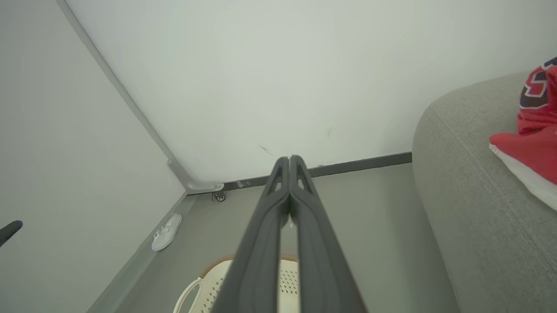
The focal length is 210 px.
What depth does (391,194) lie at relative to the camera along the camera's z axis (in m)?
0.671

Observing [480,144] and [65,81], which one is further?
[65,81]

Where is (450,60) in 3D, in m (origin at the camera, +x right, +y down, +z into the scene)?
(0.438, -0.244, 0.537)

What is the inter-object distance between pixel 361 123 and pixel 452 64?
0.268m

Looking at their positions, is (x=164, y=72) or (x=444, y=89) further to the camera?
(x=164, y=72)

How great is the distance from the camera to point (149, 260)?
0.821 m

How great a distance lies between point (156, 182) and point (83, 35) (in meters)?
0.575

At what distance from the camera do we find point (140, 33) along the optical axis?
2.229 feet

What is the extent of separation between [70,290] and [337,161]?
0.914 metres

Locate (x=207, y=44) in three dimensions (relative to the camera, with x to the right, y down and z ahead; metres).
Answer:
(-0.212, -0.338, 0.655)

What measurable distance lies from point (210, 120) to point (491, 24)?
83.9 cm

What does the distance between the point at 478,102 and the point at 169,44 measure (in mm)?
791

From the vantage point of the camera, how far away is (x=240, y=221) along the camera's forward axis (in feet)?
2.709

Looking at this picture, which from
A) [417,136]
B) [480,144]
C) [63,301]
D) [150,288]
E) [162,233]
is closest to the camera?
[480,144]

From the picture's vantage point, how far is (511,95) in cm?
30.3

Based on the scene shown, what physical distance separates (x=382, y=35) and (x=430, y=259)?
1.798 feet

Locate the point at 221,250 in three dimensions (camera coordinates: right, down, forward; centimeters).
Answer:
(-19.4, 32.5, 74.5)

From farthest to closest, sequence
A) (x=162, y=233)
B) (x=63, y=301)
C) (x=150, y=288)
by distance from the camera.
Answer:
1. (x=162, y=233)
2. (x=150, y=288)
3. (x=63, y=301)

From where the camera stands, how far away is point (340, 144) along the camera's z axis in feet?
2.492

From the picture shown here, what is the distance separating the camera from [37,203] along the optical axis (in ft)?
1.823

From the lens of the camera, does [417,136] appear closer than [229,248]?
Yes

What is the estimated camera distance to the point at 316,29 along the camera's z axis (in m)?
0.566

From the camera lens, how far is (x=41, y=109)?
1.942 feet
